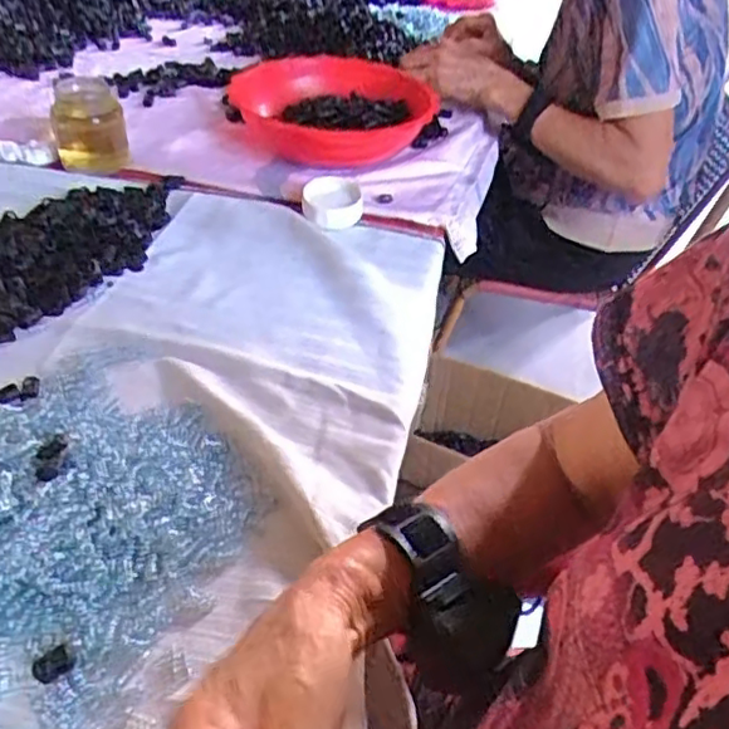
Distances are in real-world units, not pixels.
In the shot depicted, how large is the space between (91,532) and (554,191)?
82.4 centimetres

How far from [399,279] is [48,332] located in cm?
31.7

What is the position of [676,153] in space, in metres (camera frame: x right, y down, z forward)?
(0.410, -0.276, 0.960)

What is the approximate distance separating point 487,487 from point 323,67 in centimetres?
73.6

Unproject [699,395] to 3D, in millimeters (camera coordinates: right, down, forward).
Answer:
(127, 12, 278)

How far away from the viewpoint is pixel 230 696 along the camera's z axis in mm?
282

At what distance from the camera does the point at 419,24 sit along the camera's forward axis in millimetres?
1365

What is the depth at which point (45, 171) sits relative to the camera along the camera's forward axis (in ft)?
2.533

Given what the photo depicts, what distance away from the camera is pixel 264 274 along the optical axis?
69.0 centimetres

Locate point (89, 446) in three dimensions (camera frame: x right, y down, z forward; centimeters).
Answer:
(-17.7, 5.3, 47.1)

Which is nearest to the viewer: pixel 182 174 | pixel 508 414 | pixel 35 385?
pixel 35 385

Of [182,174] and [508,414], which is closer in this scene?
[182,174]

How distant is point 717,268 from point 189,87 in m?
0.896

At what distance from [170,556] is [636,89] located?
778 mm

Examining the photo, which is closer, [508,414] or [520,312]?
[508,414]

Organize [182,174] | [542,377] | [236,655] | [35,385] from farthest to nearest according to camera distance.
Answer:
[542,377]
[182,174]
[35,385]
[236,655]

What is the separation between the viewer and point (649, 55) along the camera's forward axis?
2.886ft

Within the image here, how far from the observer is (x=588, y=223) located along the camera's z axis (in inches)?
40.51

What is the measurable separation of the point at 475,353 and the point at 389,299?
0.788 meters

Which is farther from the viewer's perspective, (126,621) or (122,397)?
(122,397)

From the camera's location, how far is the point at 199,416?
1.732ft

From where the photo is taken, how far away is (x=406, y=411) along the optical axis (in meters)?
0.570

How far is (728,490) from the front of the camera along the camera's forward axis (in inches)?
9.36
